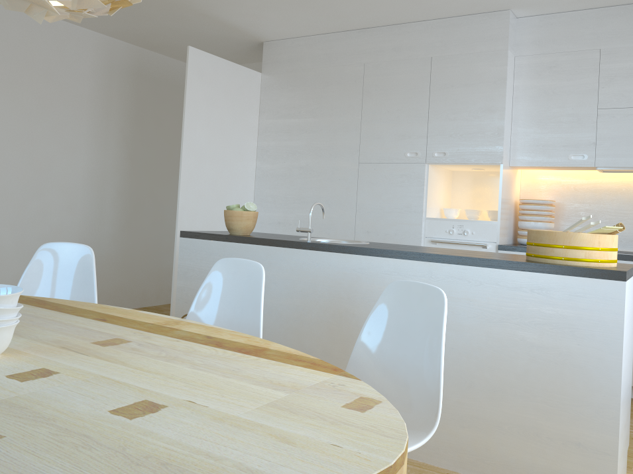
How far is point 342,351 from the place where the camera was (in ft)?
9.72

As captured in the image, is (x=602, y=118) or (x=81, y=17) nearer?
(x=81, y=17)

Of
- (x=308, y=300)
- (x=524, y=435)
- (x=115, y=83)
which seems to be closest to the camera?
(x=524, y=435)

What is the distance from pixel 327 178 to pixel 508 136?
155 centimetres

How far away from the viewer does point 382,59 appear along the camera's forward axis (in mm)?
4809

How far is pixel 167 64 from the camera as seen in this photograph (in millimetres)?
6256

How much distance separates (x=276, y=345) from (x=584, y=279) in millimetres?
1378

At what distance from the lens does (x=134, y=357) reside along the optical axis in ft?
4.81

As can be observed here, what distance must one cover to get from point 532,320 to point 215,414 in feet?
5.74

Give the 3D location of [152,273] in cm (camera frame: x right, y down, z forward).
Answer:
(-176, 38, 634)

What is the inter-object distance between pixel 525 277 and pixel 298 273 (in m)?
1.15

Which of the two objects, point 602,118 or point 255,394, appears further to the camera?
point 602,118

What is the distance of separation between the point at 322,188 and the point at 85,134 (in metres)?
2.32

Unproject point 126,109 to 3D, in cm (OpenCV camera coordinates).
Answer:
(-191, -129, 586)

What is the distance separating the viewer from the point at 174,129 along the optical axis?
6.42m

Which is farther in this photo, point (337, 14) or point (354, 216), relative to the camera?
point (354, 216)

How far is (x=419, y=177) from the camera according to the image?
183 inches

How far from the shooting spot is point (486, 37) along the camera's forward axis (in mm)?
4344

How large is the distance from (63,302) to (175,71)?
4716 millimetres

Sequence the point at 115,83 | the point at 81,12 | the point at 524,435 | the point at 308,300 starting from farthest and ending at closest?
the point at 115,83 → the point at 308,300 → the point at 524,435 → the point at 81,12

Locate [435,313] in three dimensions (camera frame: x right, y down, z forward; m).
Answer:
(0.37, 0.24, 1.84)

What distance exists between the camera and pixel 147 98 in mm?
6068

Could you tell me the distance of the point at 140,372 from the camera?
1339 millimetres
